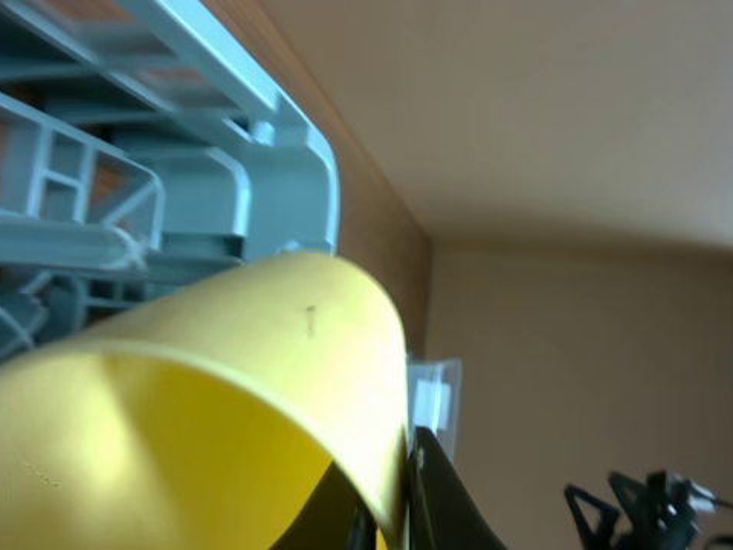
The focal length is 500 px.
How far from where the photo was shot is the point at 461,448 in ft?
3.44

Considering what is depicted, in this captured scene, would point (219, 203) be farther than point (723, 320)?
No

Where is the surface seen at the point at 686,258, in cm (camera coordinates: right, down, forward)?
(59.1, -3.0, 87.8)

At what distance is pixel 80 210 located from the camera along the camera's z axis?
186mm

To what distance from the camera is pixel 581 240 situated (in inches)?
34.03

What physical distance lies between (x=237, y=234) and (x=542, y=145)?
0.41 meters

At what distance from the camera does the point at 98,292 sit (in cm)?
19.6

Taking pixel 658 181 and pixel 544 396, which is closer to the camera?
pixel 658 181

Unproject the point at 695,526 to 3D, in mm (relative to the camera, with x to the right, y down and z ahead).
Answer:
(339, 259, 486)

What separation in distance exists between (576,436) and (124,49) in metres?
1.03

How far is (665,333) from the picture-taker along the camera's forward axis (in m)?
0.92

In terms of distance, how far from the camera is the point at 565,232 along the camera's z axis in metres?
0.84

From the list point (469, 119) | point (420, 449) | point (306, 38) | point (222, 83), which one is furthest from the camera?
point (469, 119)

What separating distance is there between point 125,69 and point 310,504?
131mm

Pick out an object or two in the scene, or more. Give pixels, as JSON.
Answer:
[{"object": "cup wall", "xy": [211, 384]}]

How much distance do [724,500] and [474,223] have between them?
687mm

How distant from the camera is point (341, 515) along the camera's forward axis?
62mm

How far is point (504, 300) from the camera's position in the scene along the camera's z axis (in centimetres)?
104.2
